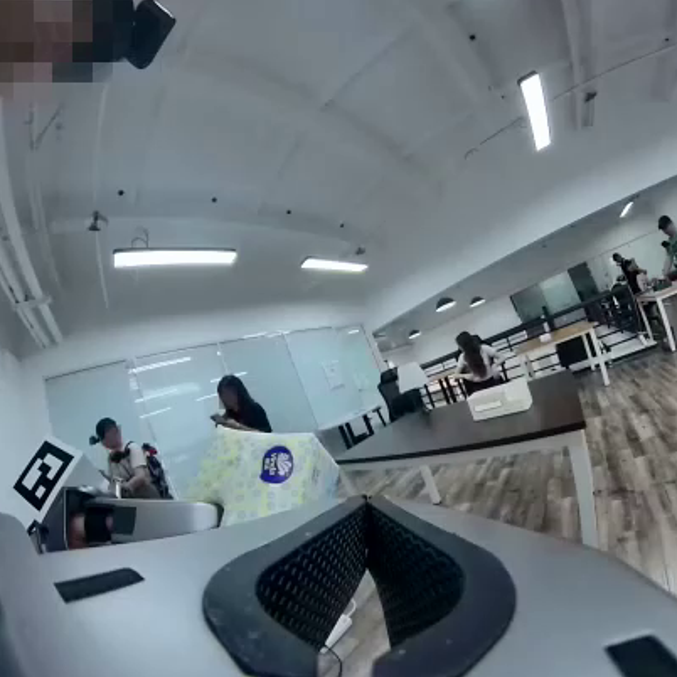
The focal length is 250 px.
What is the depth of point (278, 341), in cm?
381.6
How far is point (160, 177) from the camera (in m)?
1.738
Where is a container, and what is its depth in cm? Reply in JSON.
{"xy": [501, 399], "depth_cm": 94.4}
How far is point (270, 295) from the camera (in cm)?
395.7
